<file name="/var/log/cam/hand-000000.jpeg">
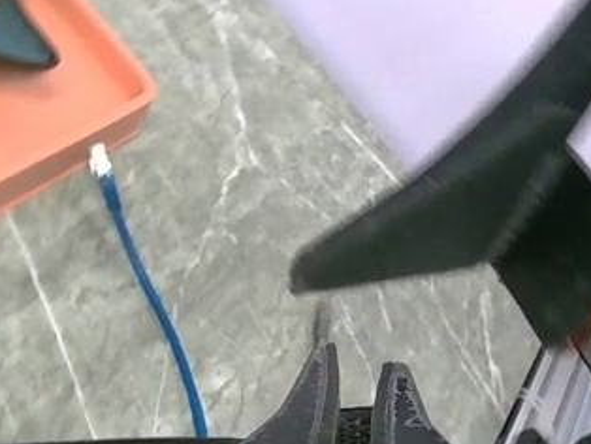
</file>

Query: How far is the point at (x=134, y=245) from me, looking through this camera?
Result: From the look of it, the point at (x=134, y=245) is 19.9 inches from the camera.
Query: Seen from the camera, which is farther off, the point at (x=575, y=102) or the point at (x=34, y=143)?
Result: Of the point at (x=575, y=102) and the point at (x=34, y=143), the camera is farther from the point at (x=34, y=143).
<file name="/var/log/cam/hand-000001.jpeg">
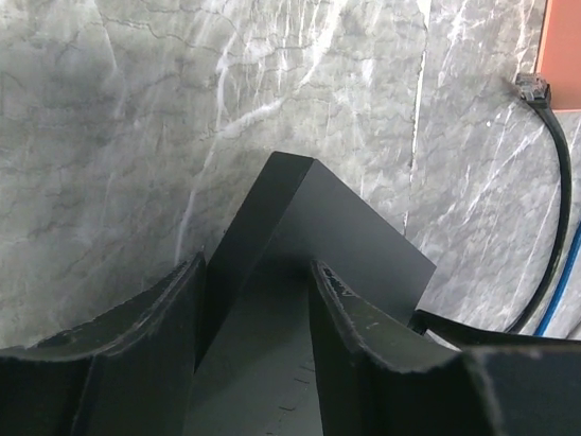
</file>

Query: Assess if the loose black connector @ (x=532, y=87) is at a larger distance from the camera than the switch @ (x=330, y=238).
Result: Yes
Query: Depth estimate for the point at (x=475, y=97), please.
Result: The point at (x=475, y=97) has a depth from the camera of 9.2 inches.
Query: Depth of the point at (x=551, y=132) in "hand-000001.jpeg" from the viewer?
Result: The camera is separated from the point at (x=551, y=132) in "hand-000001.jpeg" by 11.8 inches.
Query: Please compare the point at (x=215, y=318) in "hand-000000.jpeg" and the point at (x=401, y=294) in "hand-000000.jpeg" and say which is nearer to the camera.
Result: Between the point at (x=215, y=318) in "hand-000000.jpeg" and the point at (x=401, y=294) in "hand-000000.jpeg", the one more in the foreground is the point at (x=215, y=318) in "hand-000000.jpeg".
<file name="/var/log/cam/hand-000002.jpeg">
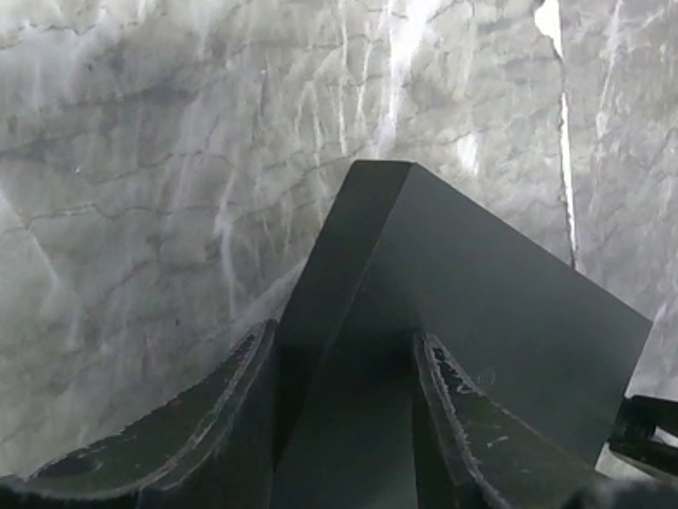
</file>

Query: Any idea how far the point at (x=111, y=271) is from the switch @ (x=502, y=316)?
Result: The distance of the point at (x=111, y=271) from the switch @ (x=502, y=316) is about 3.4 inches.
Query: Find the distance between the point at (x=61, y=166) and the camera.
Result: The point at (x=61, y=166) sits 5.3 inches from the camera.
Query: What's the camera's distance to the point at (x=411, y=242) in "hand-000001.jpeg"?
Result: The photo places the point at (x=411, y=242) in "hand-000001.jpeg" at a depth of 9.0 inches.
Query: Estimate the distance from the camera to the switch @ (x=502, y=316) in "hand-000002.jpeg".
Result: The switch @ (x=502, y=316) in "hand-000002.jpeg" appears at a camera distance of 6.2 inches.
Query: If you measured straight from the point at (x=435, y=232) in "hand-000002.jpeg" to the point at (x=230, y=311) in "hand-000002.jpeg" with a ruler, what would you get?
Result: A string stretched from the point at (x=435, y=232) in "hand-000002.jpeg" to the point at (x=230, y=311) in "hand-000002.jpeg" would measure 2.0 inches.
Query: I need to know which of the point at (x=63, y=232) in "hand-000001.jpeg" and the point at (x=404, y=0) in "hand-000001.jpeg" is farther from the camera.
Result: Between the point at (x=63, y=232) in "hand-000001.jpeg" and the point at (x=404, y=0) in "hand-000001.jpeg", the one lying at greater depth is the point at (x=404, y=0) in "hand-000001.jpeg".
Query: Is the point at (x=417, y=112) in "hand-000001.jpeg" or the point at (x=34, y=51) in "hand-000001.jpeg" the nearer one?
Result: Of the point at (x=417, y=112) in "hand-000001.jpeg" and the point at (x=34, y=51) in "hand-000001.jpeg", the camera is closer to the point at (x=34, y=51) in "hand-000001.jpeg".
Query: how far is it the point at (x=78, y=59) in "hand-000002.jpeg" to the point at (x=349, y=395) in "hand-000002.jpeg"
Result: A straight line from the point at (x=78, y=59) in "hand-000002.jpeg" to the point at (x=349, y=395) in "hand-000002.jpeg" would be 3.3 inches long.
